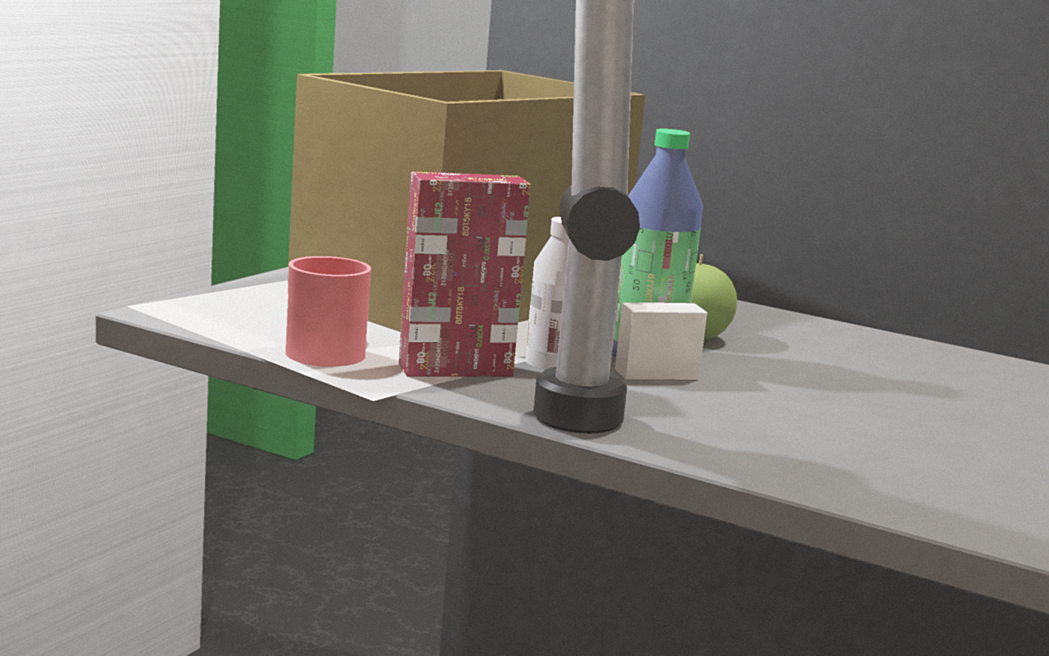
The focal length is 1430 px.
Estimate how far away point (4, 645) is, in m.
1.779
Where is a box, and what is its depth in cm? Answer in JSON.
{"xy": [660, 341], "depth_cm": 126.1}
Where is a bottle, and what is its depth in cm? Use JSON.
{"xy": [662, 230], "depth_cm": 128.0}
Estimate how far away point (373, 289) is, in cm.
136.1
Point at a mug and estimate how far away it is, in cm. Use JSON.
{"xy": [327, 311], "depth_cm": 121.0}
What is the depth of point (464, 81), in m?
1.557
